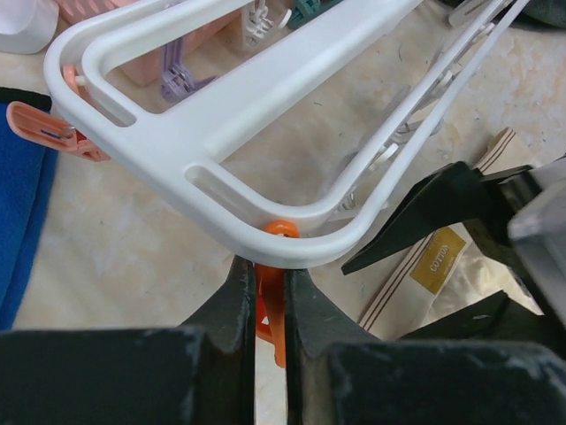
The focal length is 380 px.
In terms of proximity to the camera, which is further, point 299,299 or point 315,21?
point 315,21

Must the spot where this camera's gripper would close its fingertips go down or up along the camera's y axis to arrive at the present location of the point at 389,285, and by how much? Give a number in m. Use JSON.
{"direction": "down", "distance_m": 0.034}

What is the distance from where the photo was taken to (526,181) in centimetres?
15.2

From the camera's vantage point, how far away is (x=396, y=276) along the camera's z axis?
283 millimetres

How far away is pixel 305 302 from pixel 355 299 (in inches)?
7.38

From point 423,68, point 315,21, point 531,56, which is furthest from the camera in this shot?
point 531,56

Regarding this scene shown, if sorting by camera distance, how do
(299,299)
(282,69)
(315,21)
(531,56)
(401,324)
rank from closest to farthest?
(299,299)
(282,69)
(315,21)
(401,324)
(531,56)

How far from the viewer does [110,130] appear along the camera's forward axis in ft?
0.37

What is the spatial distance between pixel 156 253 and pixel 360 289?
0.14 metres

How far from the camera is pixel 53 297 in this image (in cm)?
21.5

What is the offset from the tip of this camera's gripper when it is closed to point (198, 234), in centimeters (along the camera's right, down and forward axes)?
(-5.2, -0.5, 10.0)

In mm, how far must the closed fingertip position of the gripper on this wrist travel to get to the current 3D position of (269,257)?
37

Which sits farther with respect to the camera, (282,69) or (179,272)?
(179,272)

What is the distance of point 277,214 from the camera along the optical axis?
0.390ft

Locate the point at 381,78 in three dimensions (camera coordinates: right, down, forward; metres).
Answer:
(0.084, -0.115, 0.328)

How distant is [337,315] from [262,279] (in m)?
0.04

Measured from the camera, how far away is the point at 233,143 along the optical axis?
136mm

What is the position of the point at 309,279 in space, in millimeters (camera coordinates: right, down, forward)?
(8, 20, 112)

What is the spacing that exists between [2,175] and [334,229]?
7.39 inches

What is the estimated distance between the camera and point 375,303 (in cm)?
27.1

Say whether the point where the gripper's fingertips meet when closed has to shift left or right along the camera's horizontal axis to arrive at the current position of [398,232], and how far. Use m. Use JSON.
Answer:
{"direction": "right", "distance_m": 0.065}

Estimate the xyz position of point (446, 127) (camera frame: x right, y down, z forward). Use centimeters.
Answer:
(14.3, -7.5, 33.7)

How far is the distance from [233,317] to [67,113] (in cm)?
8.3

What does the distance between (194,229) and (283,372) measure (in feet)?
0.36

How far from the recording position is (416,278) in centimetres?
28.5

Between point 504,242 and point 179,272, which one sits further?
point 179,272

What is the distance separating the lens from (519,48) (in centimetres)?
39.2
